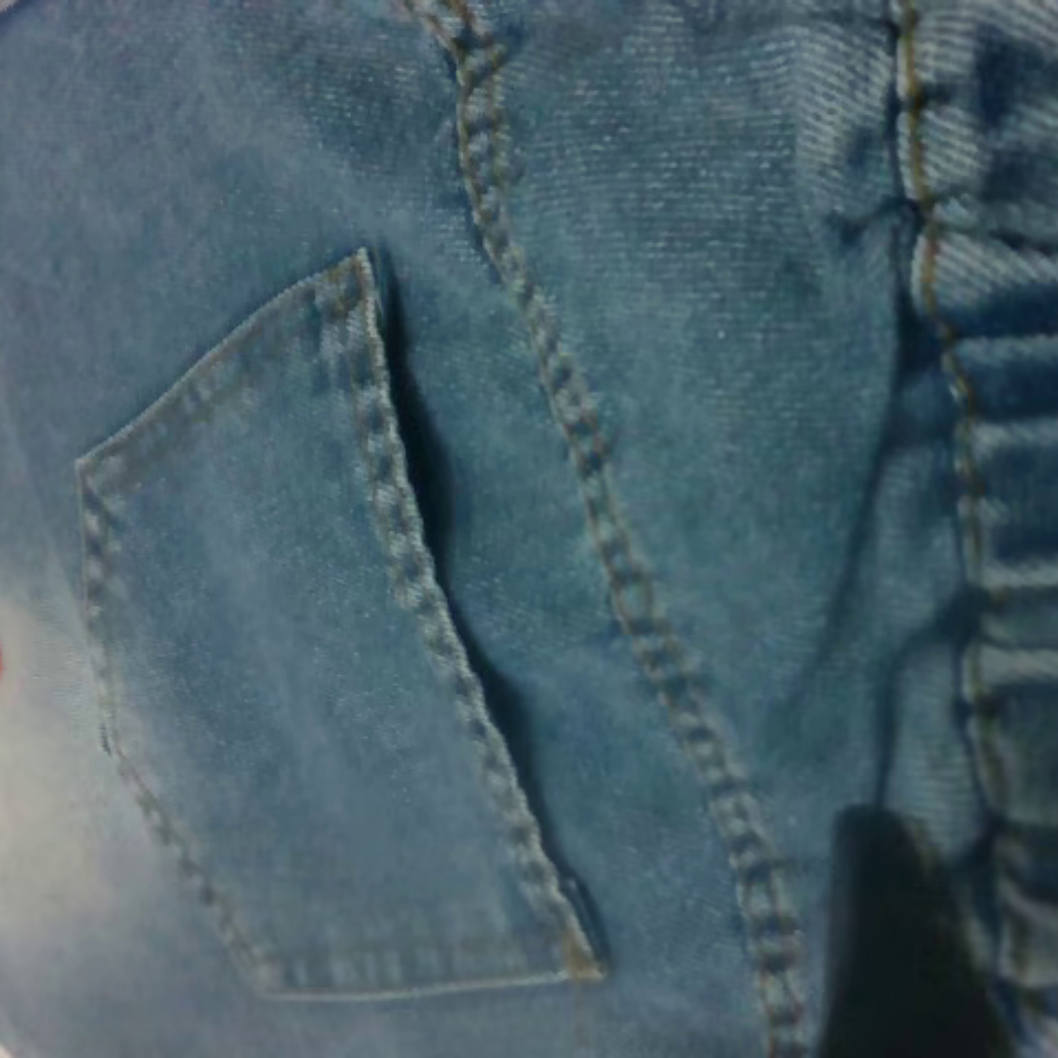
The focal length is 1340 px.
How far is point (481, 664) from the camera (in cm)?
19.9
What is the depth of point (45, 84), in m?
0.245
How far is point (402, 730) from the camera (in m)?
0.219
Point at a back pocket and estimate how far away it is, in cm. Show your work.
Location: (303, 737)
Endpoints: (193, 368), (396, 993)
Size in pixels = sqrt((396 - 193)**2 + (993 - 368)**2) = 657 px
True size ~ 11.7 cm
Distance from the camera = focal length * true size / size in pixels = 1340 * 11.7 / 657 = 23.9 cm
